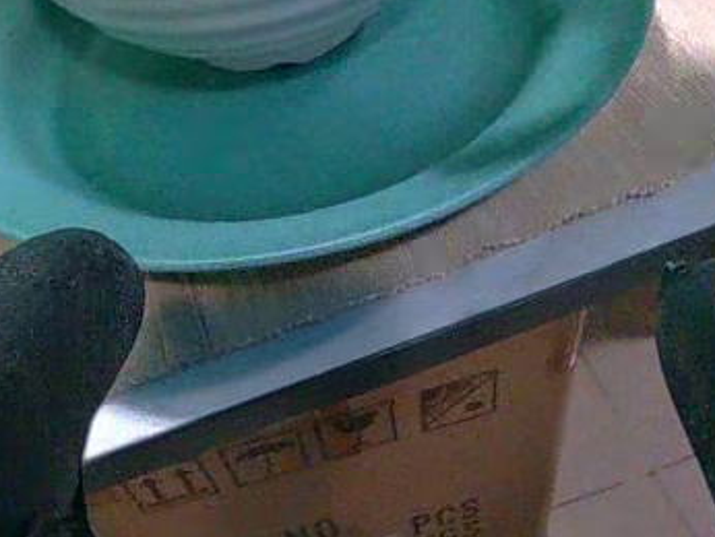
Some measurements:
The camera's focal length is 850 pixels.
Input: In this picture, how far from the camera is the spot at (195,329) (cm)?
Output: Roughly 20.8 cm.
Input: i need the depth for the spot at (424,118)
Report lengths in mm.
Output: Roughly 241 mm.
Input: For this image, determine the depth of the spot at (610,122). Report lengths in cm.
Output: Roughly 23.5 cm.
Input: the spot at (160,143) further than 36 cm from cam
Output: No.
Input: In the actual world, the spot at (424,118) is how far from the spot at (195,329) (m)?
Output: Roughly 0.089 m.
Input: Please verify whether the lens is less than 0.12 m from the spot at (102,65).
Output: No.
